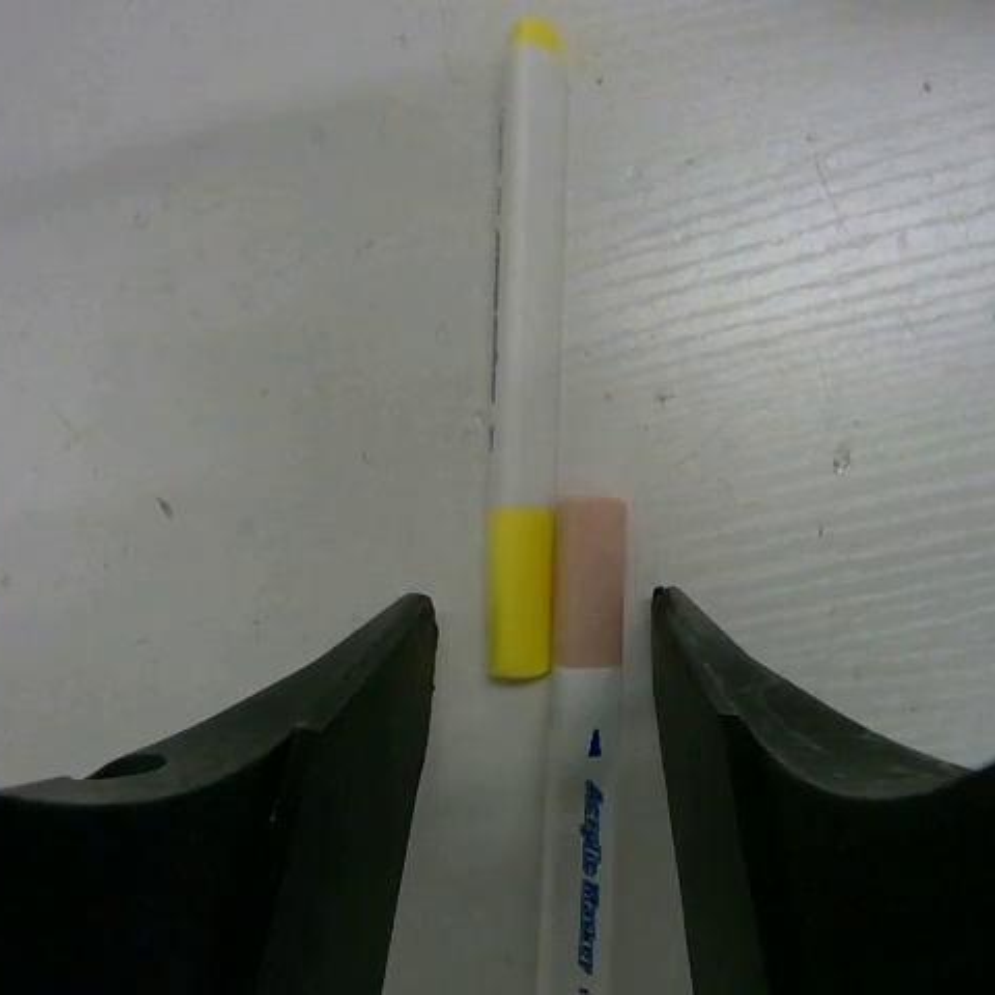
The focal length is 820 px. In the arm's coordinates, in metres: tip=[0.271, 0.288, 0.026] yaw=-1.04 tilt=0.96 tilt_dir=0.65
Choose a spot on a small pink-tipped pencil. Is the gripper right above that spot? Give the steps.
Small pink-tipped pencil: at (575, 871)
Going straight down, the gripper lands at: (545, 608)
Error right in the picture ~ 0.004 m
Error up in the picture ~ -0.049 m
Picture right, in the arm's axes = (cos(yaw), sin(yaw)) = (cos(-1.04), sin(-1.04)) = (0.506, -0.862)
Picture up, in the arm's axes = (-sin(yaw), cos(yaw)) = (0.862, 0.506)
Move = error right * picture right + error up * picture up = 0.004 * (0.506, -0.862) + (-0.049) * (0.862, 0.506) = (-0.040, -0.028) m
Target = tip + move = (0.271, 0.288) + (-0.040, -0.028) = (0.231, 0.260) m
Distance to move = sqrt((-0.040)**2 + (-0.028)**2) = 0.049 m
Lined up (within 0.02 m)? 0.049 >= 0.02, so no
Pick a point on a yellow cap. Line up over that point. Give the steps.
Yellow cap: at (519, 595)
Going straight down, the gripper lands at: (545, 608)
Error right in the picture ~ -0.004 m
Error up in the picture ~ 0.003 m
Picture right, in the arm's axes = (cos(yaw), sin(yaw)) = (cos(-1.04), sin(-1.04)) = (0.506, -0.862)
Picture up, in the arm's axes = (-sin(yaw), cos(yaw)) = (0.862, 0.506)
Move = error right * picture right + error up * picture up = -0.004 * (0.506, -0.862) + 0.003 * (0.862, 0.506) = (0.001, 0.005) m
Target = tip + move = (0.271, 0.288) + (0.001, 0.005) = (0.272, 0.293) m
Distance to move = sqrt(0.001**2 + 0.005**2) = 0.005 m
Already lined up (within 0.02 m)? 0.005 < 0.02, so yes
